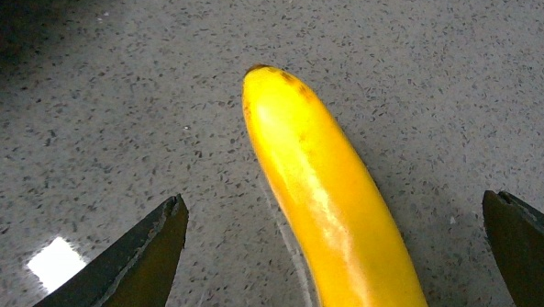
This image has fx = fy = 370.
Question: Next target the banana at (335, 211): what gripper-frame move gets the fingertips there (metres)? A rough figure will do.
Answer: right: 0.01, down: 0.02, forward: 0.02

